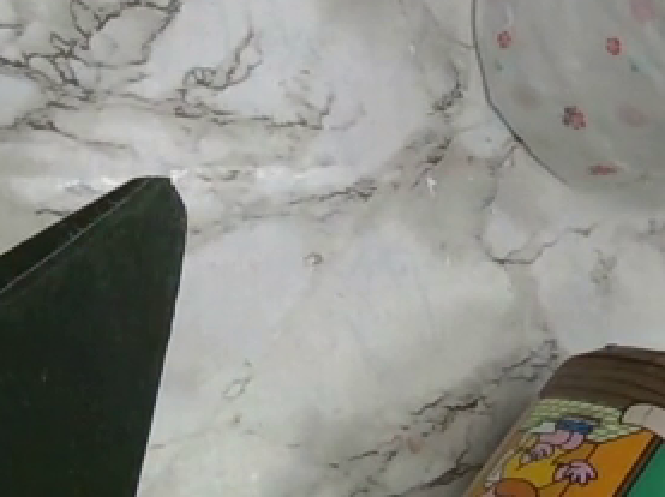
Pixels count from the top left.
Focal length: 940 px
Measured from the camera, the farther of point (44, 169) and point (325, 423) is point (325, 423).
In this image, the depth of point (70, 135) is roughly 25 centimeters.
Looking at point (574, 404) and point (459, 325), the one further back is point (459, 325).
